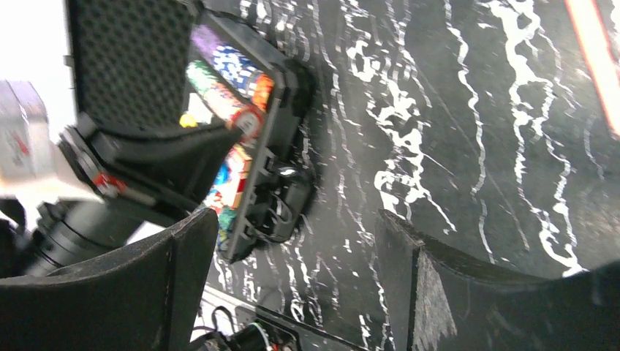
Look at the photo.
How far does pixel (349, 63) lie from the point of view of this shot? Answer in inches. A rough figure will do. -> about 13 inches
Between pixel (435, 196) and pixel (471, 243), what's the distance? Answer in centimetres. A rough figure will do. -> about 5 centimetres
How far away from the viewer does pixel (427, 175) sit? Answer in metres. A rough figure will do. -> about 0.29 metres
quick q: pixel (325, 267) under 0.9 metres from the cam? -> yes
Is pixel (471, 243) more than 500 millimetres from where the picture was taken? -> no
